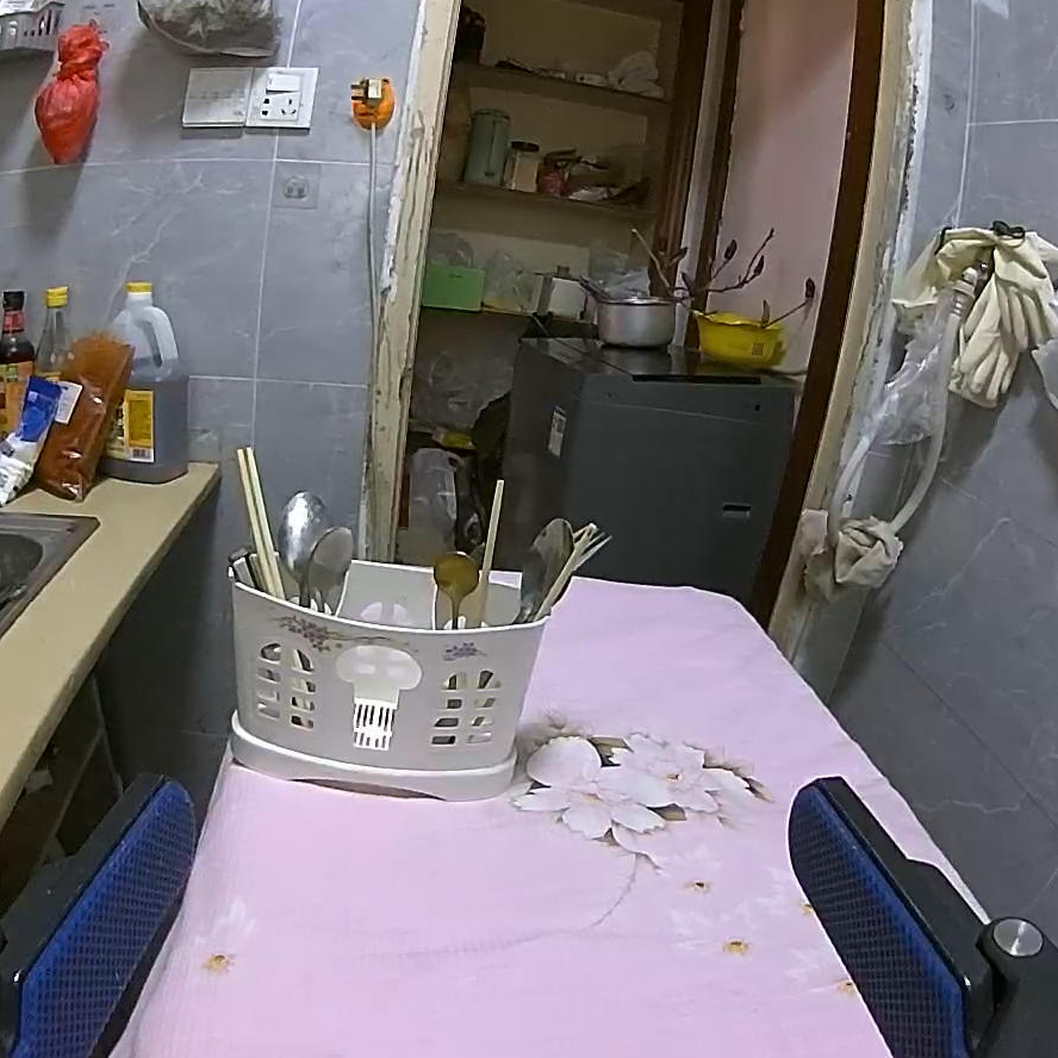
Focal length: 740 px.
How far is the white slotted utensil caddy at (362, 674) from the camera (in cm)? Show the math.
Physical size: about 17.6 cm
Endpoints: (235, 661), (525, 692)
Apparent size = sqrt((525 - 235)^2 + (692 - 661)^2) = 292 px
Distance from the camera = focal length * physical size / apparent size = 740 * 17.6 / 292 = 44.6 cm
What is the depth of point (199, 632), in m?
1.070
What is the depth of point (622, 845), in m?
0.426
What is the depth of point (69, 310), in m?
0.841
